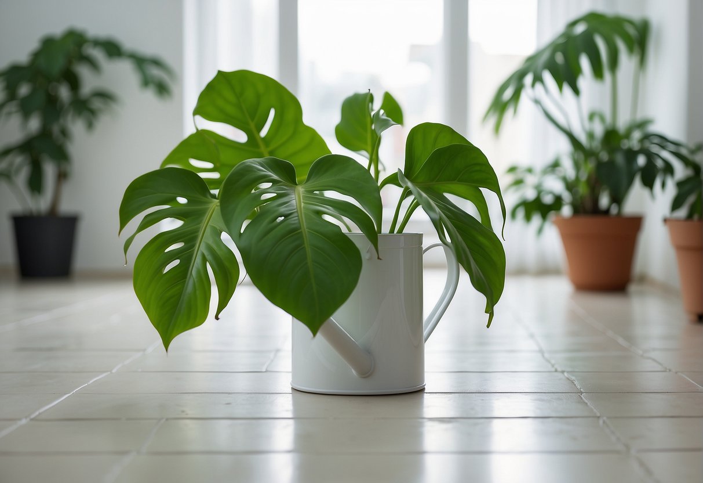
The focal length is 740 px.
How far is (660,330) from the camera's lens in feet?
6.76

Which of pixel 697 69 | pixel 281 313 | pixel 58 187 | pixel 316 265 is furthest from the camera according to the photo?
pixel 58 187

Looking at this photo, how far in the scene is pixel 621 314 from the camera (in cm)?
242

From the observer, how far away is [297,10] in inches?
157

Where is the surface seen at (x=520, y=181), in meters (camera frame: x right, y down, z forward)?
(0.76, -0.27, 3.32)

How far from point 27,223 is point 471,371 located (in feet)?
9.28

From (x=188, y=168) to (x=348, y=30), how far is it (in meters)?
3.13

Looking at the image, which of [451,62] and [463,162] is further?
[451,62]

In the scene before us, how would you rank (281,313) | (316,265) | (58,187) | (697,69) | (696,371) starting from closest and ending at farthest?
(316,265) → (696,371) → (281,313) → (697,69) → (58,187)

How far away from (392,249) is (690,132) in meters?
2.20

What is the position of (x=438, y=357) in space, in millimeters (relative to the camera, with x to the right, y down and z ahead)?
(193, 258, 1651)

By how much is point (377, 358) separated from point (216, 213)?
0.36m

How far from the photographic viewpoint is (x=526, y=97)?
3.95 m

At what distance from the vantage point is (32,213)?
3.76 meters

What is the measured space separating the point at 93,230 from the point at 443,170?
322cm

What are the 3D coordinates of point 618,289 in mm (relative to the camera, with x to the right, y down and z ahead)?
(1136, 206, 3158)

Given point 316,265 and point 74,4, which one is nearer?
point 316,265

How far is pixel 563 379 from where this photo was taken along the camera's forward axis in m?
1.41

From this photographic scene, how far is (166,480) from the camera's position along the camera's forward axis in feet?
2.87

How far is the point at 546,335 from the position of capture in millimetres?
1984

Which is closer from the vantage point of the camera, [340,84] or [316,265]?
[316,265]

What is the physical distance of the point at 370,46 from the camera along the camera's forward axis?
4.29m

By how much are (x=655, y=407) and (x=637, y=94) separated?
2.83 meters
